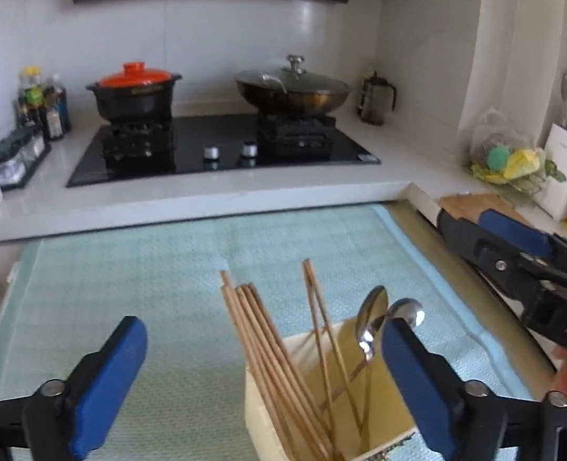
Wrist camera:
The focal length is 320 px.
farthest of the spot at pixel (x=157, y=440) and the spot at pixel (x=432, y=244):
The spot at pixel (x=432, y=244).
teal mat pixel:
(x=160, y=263)
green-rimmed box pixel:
No green-rimmed box visible.
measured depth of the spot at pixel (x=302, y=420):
26.5 cm.
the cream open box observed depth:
23.2 cm.
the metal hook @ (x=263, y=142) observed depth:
Metal hook not found.
